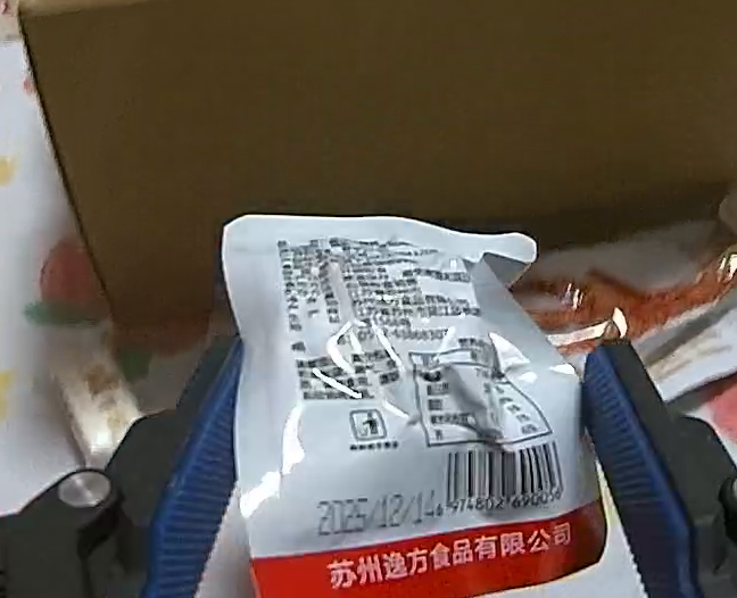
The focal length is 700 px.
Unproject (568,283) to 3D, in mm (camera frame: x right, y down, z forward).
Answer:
(67, -4, 230)

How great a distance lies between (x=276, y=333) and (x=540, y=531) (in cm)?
5.4

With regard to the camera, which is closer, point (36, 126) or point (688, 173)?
point (688, 173)

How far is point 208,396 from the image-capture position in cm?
10.1

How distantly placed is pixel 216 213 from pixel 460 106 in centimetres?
7.9

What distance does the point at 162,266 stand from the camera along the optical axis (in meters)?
0.218

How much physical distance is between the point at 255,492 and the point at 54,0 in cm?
14.7

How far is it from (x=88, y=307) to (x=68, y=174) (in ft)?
0.241

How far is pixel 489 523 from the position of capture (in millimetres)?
106

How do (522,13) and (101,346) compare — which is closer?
(522,13)

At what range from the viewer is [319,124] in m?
0.189

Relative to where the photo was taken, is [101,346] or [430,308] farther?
[101,346]

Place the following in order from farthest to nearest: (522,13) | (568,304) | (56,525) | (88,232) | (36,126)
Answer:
(36,126) > (568,304) > (88,232) > (522,13) > (56,525)

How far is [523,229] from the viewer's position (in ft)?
0.812

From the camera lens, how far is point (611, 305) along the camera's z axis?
0.225 m

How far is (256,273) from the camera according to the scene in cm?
12.4

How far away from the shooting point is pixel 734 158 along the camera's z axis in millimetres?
251

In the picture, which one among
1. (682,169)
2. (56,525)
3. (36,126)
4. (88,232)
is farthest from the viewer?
(36,126)

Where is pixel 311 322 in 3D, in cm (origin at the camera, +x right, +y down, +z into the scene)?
(-0.9, 0.4, 11.3)

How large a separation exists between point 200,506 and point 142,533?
1.4 cm

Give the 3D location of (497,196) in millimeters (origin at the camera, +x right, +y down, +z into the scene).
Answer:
(43, -34, 230)

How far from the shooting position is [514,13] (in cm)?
17.4
